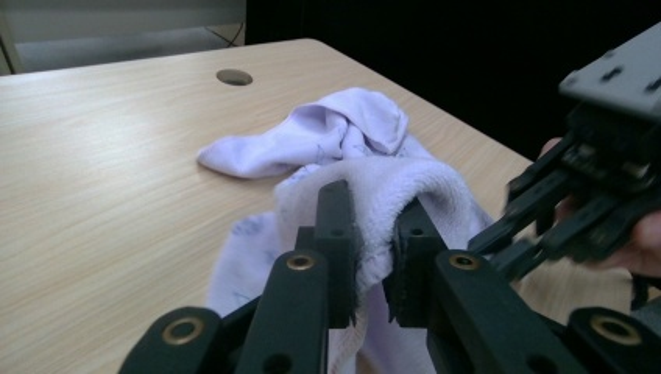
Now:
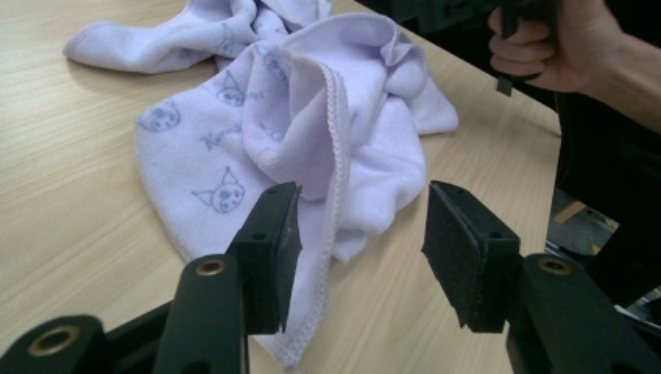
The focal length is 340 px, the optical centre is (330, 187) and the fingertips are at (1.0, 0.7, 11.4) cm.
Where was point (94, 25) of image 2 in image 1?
[221, 141]
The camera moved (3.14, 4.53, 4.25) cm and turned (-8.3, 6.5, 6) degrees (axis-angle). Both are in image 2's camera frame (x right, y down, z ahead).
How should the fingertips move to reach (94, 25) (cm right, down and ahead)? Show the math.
Match in image 1: (221, 141)
Lens distortion: small
Without the rotation = (221, 141) rotated by (8.3, -6.5, -6) degrees = (165, 101)
Shift in y = 101 − 25 = 76 px
Pixels from centre = 101 − 187 = -86 px
Depth = (focal length × move down − pixels from centre × move ahead) / shift = (340 × 4.53 − (-86) × 4.25) / 76 = (1540.2 − (-365.5)) / 76 = 1905.7 / 76 = 25.1 cm
Right of the camera ≈ -17.7 cm
Down from the camera ≈ -12.1 cm
From the fingertips = (right, down, depth) − fingertips = (-17.7, -12.1, 25.1) − (1.0, 0.7, 11.4) = (-18.7, -12.8, 13.7) cm
Between the fingers? no
